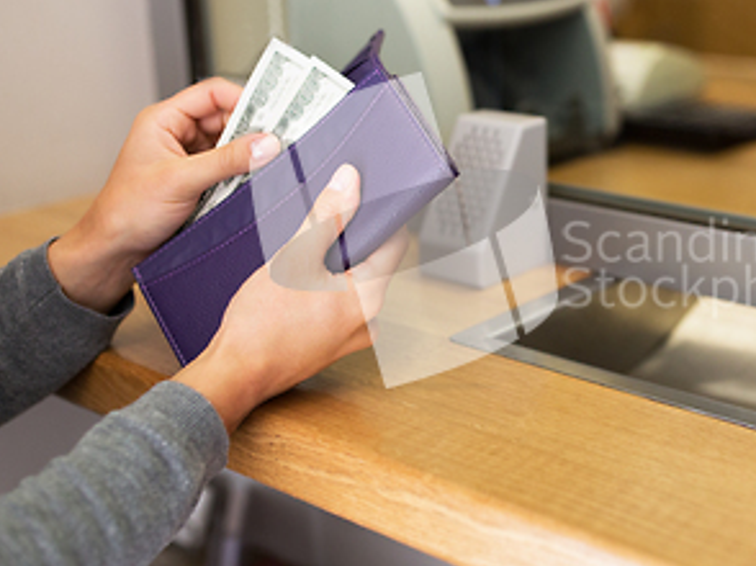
**Question:** For this image, is the camera closer to the stainless steel tray at pixel column 736, row 366 or not, when compared with the banknote at pixel column 258, row 109?
**Answer:** no

**Question:** When you look at this picture and think about how far things are from the camera, which would you say is nearer, the spot at column 417, row 21 or the spot at column 654, row 500? Tell me briefly.
**Answer:** Going with the spot at column 654, row 500.

**Question:** I'd like to know the distance between the stainless steel tray at pixel column 736, row 366 and the banknote at pixel column 258, row 109. Tell me briefly.
**Answer:** Estimated: 15.6 in.

**Question:** Camera-to-spot at column 703, row 132 range? Tell me briefly.
**Answer:** Looks like 50.7 in.

**Question:** How far apart, point to point, are the spot at column 654, row 500 and the spot at column 45, row 91? Tell me briefly.
**Answer:** 29.1 in or so.

**Question:** How far away from the viewer does the spot at column 45, row 91 sit? Answer in a sentence.
**Answer:** The camera is 46.8 in from the spot at column 45, row 91.

**Question:** how far away is the spot at column 417, row 21 from the spot at column 703, row 132
Answer in a sentence.
**Answer:** That's roughly 12.2 in.

